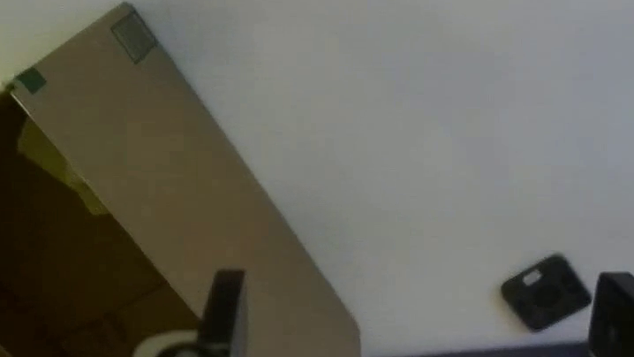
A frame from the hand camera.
the surface at x=543, y=350 distance from lens	80cm
distance from camera to the surface at x=413, y=71	67cm
lens-to-surface at x=403, y=70 distance	67cm
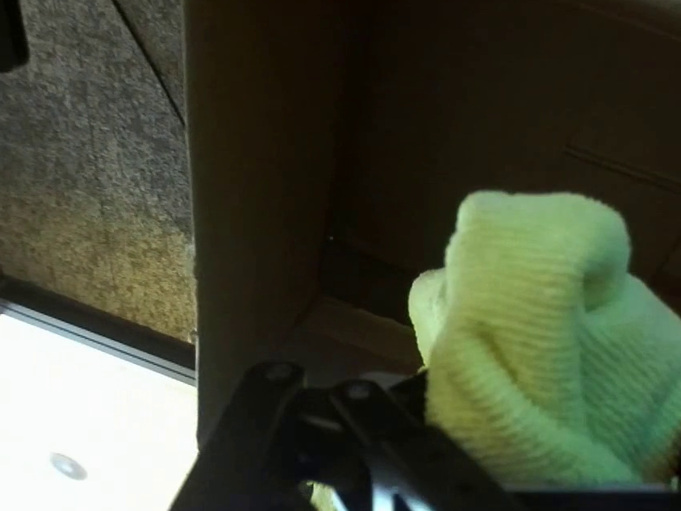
the surface at x=439, y=178 distance from lens	53cm
distance from camera to the surface at x=119, y=466	242cm
lens-to-surface at x=669, y=215 distance	48cm
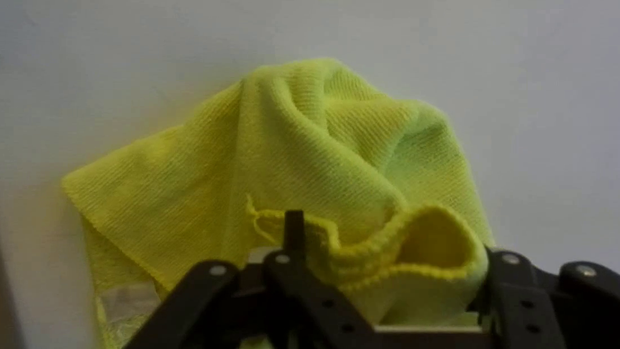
the surface at x=472, y=247 distance from lens	14cm
distance from camera to the surface at x=506, y=336	9cm
lens-to-surface at x=249, y=142 distance	17cm
